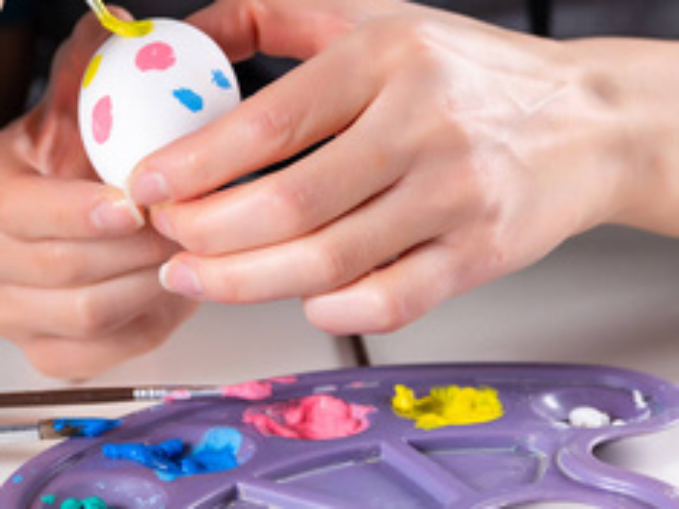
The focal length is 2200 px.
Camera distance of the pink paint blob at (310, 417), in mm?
approx. 606 millimeters
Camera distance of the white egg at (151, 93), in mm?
approx. 617 millimeters
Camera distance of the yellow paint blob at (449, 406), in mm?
approx. 607 millimeters
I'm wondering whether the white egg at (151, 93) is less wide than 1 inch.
no
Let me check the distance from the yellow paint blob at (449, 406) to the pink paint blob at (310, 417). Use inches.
approx. 1.5 inches
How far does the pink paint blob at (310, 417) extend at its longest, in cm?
approx. 3.3 centimeters
